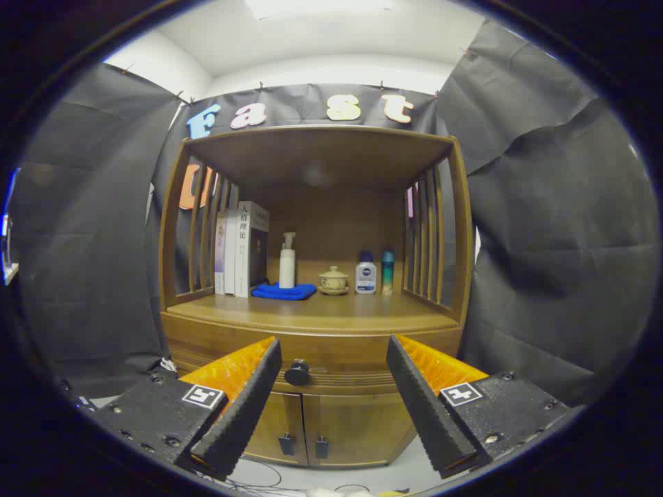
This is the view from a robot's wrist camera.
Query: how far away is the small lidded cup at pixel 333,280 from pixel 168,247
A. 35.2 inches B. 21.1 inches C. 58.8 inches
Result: B
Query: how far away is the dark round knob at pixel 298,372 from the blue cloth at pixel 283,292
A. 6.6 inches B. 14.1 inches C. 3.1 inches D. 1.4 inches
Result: B
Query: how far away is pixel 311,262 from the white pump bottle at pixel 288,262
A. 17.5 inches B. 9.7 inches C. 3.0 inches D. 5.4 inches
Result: D
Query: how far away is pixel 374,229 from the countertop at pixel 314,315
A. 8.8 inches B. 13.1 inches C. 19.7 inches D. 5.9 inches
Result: C
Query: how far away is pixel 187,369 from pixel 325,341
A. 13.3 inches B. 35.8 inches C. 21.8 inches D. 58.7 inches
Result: A
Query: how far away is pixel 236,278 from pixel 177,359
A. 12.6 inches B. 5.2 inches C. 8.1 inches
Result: A
